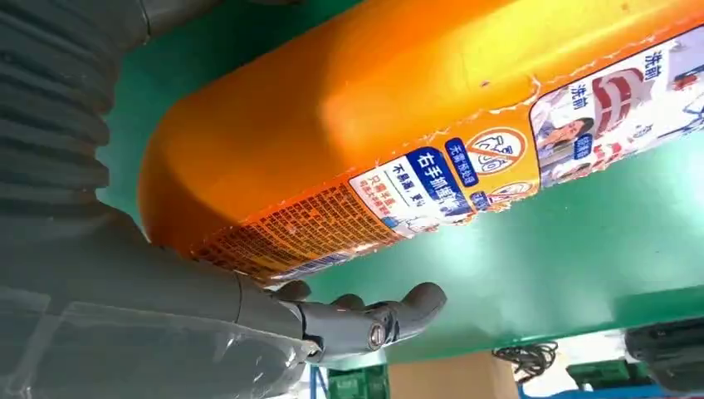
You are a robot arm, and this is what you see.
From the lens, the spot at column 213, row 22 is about 0.115 metres away.
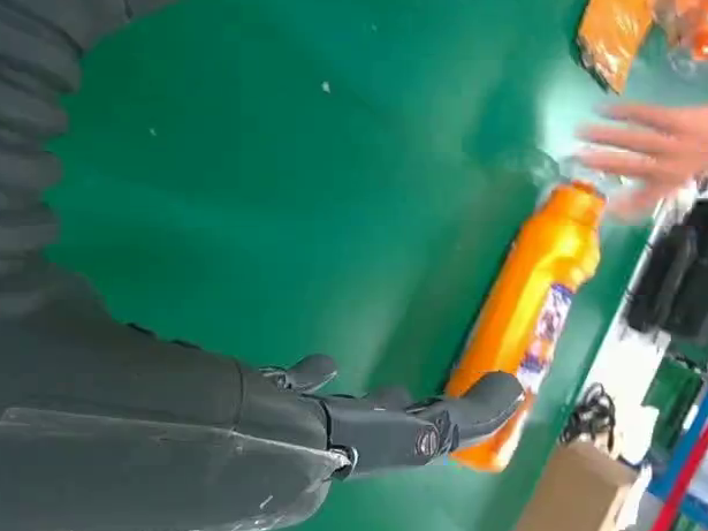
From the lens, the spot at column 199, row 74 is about 0.227 metres away.
